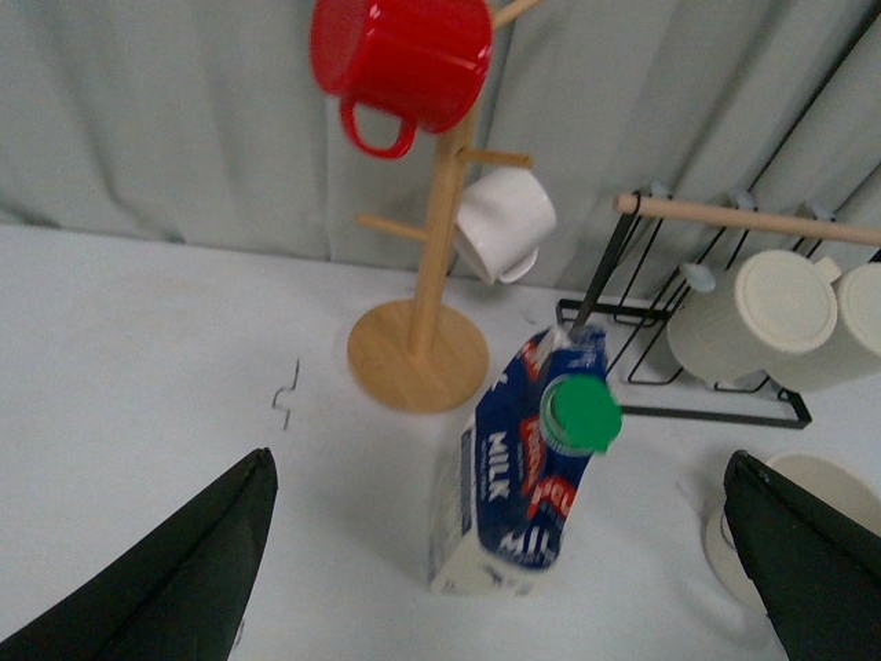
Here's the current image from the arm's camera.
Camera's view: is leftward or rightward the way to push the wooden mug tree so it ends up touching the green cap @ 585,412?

rightward

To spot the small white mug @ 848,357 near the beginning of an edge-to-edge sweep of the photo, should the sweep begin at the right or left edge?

right

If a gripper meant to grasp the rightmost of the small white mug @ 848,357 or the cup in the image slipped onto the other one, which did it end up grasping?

the cup

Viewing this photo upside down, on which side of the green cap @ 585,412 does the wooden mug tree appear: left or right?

right

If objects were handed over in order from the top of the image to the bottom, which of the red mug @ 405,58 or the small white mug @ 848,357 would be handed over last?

the small white mug

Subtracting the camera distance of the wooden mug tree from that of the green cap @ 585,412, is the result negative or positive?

negative

